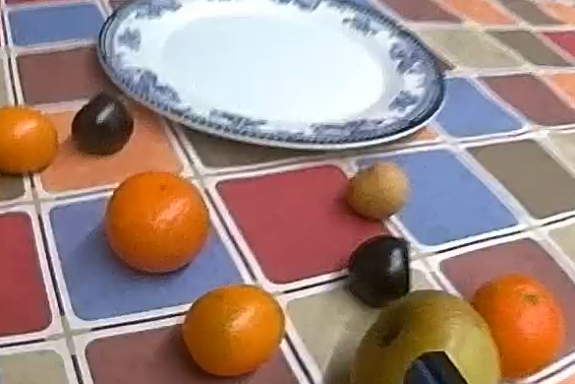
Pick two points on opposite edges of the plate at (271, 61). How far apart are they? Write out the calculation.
Actual size ≈ 21.3 cm
Opposite edges: (97, 45), (445, 86)
Apparent size = √((445 − 97)² + (86 − 45)²) = 350 px
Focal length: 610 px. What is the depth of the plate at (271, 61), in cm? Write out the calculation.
Depth = focal length × actual size / apparent size = 610 × 21.3 / 350 = 37.1 cm
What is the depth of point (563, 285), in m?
0.25
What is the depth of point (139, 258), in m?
0.22
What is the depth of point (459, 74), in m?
0.40
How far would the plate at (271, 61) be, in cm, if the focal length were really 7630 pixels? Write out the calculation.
Depth = focal length × actual size / apparent size = 7630 × 21.3 / 350 = 464.3 cm
